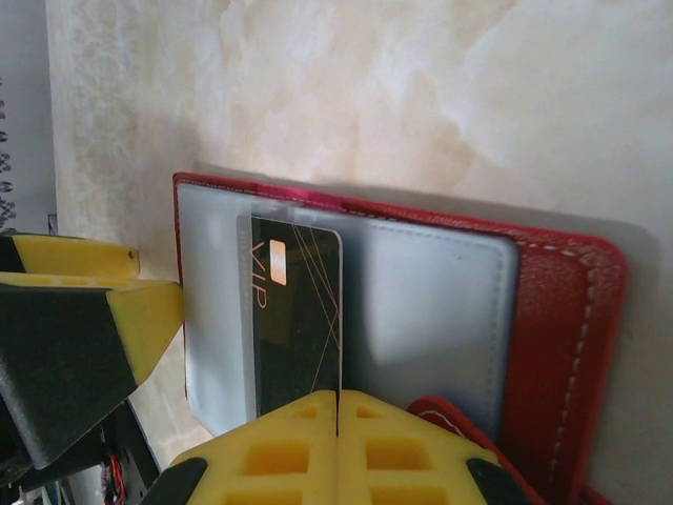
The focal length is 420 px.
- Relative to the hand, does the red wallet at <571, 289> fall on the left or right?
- Right.
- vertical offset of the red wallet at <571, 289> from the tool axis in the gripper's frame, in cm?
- 4.0 centimetres up.
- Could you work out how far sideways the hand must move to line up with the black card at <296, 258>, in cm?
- 1.1 centimetres left.
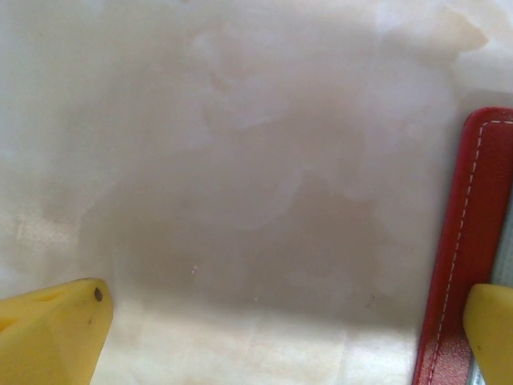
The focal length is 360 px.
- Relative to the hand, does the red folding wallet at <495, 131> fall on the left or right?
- Right.
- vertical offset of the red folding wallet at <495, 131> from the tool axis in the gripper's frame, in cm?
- 4.2 centimetres up.
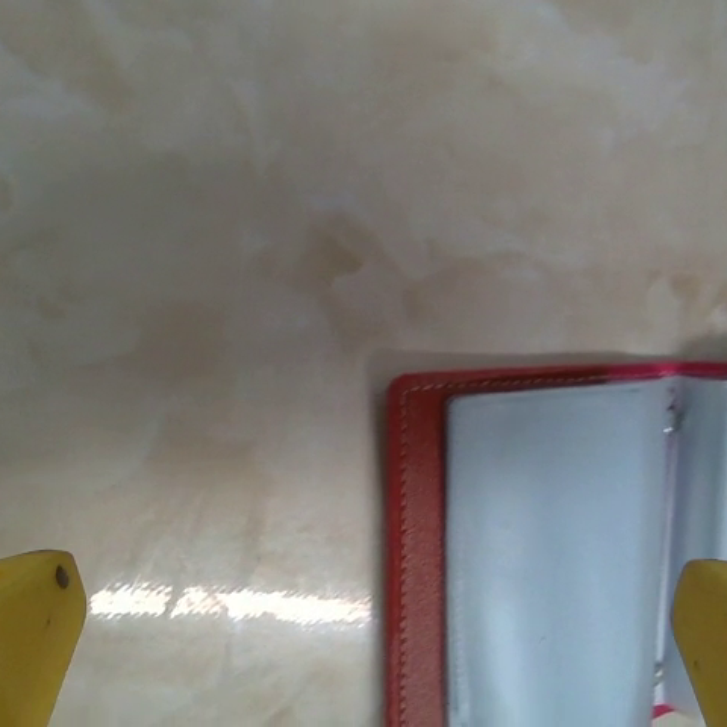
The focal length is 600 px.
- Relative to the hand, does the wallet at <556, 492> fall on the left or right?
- Right.
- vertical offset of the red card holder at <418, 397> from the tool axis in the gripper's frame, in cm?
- 0.8 centimetres up.
